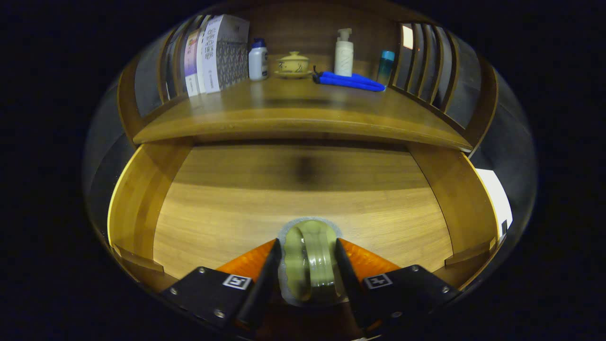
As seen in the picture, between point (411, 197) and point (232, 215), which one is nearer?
point (232, 215)

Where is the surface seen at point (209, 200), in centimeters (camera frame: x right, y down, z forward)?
(-14.7, 4.0, 20.0)

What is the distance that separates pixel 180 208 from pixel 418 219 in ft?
1.244

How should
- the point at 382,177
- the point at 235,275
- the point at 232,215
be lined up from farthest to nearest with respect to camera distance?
the point at 382,177, the point at 232,215, the point at 235,275

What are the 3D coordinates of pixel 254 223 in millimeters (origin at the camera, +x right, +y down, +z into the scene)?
(-67, 68, 182)

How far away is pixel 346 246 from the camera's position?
0.123 meters

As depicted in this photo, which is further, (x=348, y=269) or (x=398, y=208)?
(x=398, y=208)

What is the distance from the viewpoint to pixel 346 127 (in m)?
0.134

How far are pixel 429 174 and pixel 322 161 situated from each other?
0.220m

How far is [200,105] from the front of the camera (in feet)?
0.551

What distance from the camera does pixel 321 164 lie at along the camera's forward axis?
0.852 feet

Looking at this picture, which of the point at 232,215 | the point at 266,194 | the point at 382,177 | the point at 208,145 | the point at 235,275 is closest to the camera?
the point at 235,275

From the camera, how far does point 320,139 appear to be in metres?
0.308

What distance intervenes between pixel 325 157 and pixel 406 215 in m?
0.178

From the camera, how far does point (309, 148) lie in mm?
286

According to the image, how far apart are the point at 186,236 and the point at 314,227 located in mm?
184

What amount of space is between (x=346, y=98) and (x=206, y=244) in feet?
0.972

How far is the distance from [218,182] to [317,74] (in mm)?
335

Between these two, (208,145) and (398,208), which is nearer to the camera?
(398,208)

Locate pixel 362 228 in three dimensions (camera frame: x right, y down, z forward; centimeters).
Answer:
(7.2, 7.8, 18.2)

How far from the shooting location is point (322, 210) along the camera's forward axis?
200 millimetres

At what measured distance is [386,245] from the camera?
164 millimetres

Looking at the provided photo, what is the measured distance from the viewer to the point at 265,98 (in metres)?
0.172
